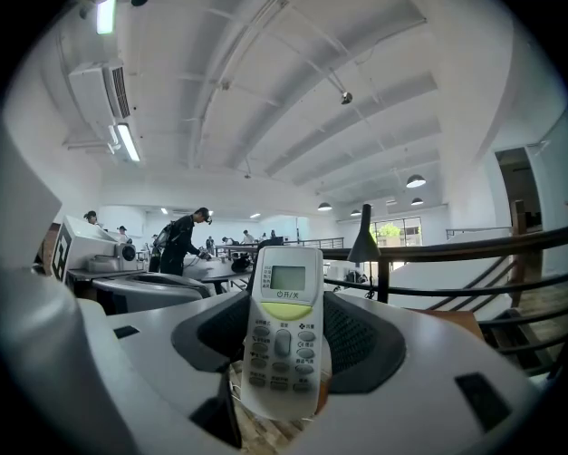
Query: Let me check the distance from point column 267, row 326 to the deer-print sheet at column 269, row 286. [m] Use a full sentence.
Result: I don't see a deer-print sheet.
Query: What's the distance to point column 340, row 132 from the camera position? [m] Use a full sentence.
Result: Point column 340, row 132 is at a depth of 2.92 meters.
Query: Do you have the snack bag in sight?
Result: nope
